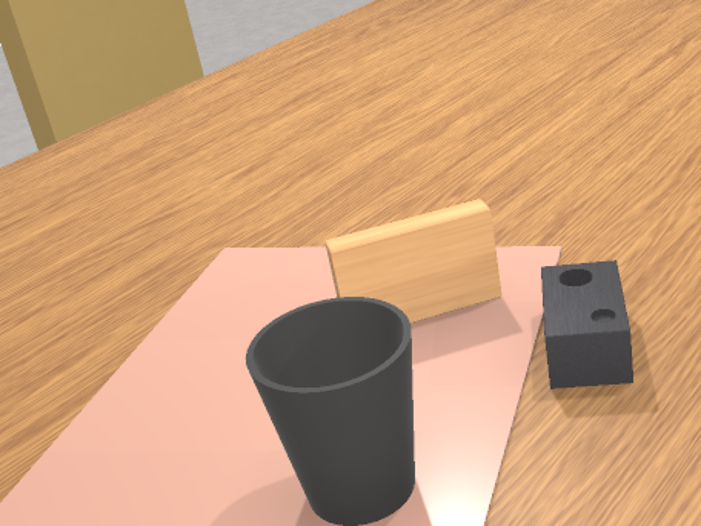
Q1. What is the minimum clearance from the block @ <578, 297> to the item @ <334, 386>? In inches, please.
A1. around 3 in

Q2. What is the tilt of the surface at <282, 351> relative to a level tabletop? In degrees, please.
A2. around 82°

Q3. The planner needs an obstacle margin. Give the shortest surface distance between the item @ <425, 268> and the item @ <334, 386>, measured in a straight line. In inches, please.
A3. around 3 in

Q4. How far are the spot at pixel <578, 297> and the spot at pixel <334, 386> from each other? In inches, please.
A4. around 7 in

